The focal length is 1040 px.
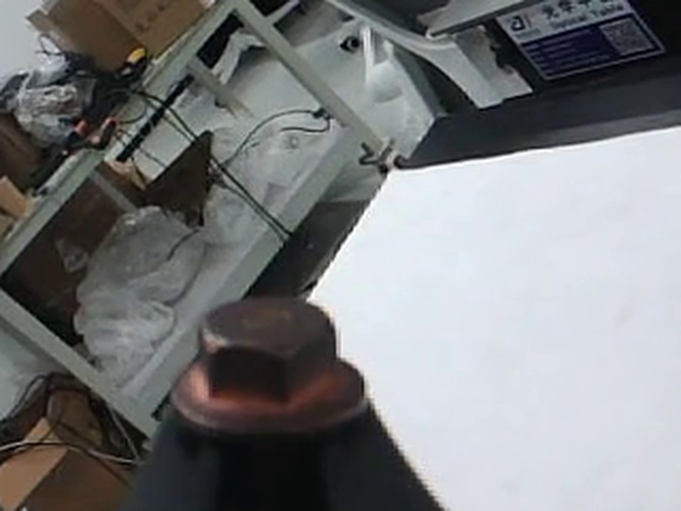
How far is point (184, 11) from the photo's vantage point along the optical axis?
2.365m

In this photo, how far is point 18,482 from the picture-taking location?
91.39 inches

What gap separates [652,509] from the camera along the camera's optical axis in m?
0.452

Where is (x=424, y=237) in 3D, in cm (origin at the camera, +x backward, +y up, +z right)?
(-75.6, 1.3, 6.0)

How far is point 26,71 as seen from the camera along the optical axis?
2.203 metres

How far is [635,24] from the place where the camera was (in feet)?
2.415

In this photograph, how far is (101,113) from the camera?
2.201 meters

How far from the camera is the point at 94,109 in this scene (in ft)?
7.248

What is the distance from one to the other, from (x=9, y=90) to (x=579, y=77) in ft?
5.273

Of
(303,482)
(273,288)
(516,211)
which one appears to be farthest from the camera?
(273,288)

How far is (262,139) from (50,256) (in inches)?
28.66

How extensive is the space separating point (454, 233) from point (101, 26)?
173.1cm

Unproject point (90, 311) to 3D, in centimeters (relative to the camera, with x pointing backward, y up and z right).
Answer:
(-253.2, -14.0, -61.5)

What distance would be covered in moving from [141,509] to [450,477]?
0.471 m

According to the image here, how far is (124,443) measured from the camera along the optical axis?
2.456 meters

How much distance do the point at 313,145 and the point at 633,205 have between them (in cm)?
212.5

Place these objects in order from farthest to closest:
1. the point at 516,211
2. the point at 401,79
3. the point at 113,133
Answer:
the point at 113,133
the point at 401,79
the point at 516,211

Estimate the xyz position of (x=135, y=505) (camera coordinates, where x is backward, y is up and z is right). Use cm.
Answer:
(-9.8, -2.3, -1.9)

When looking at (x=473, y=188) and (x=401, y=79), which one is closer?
(x=473, y=188)

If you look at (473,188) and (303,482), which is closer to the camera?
(303,482)

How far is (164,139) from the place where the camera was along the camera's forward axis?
3221 mm

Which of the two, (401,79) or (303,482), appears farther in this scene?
(401,79)

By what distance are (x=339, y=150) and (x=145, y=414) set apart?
0.809 meters
